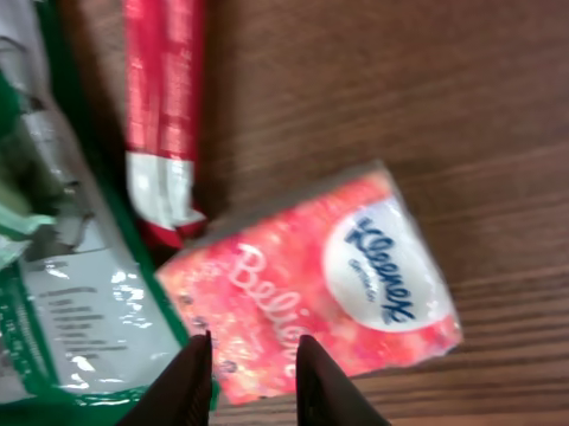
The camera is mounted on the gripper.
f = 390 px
1. Was the camera aimed too far right to have the red stick at (x=164, y=108) centred?
yes
2. If the image is turned a quarter turn counterclockwise, does the tissue pack at (x=328, y=297) end up lower or higher than the red stick at (x=164, y=108)?
higher
